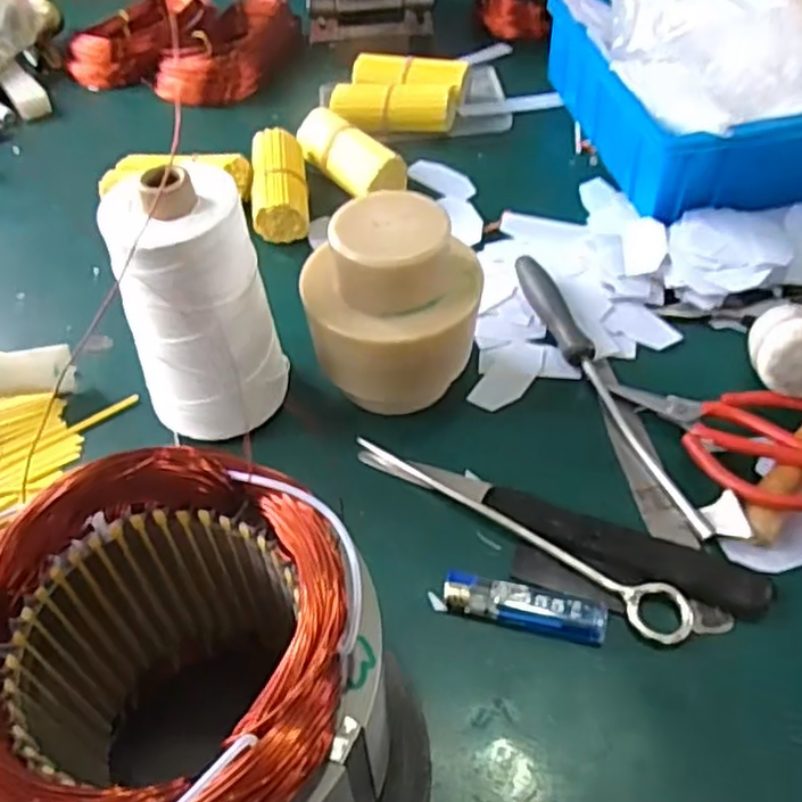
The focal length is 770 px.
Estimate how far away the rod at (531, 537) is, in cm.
45.3
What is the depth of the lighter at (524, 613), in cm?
42.2
